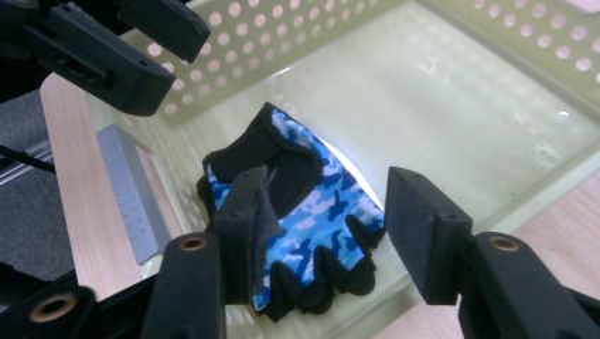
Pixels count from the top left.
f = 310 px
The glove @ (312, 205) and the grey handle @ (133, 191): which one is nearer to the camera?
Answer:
The grey handle.
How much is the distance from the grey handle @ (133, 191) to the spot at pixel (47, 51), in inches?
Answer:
Roughly 2.4 inches.
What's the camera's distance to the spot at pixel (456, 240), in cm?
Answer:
Roughly 7.2 centimeters.
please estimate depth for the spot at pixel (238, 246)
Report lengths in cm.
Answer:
Roughly 7.1 centimeters.
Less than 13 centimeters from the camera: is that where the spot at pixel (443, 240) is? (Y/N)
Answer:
Y.
